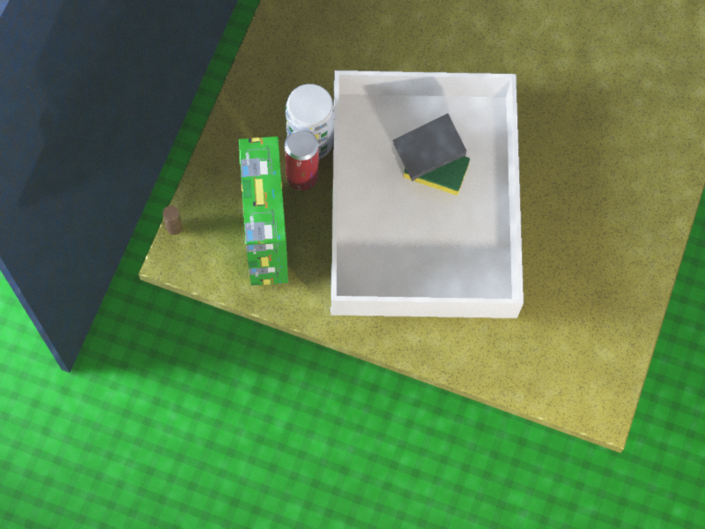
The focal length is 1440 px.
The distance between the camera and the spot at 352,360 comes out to 3.25 m.
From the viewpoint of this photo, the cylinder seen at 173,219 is 2.30 m away.
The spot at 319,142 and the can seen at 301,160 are 0.08 m apart.
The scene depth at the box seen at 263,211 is 2.17 m.
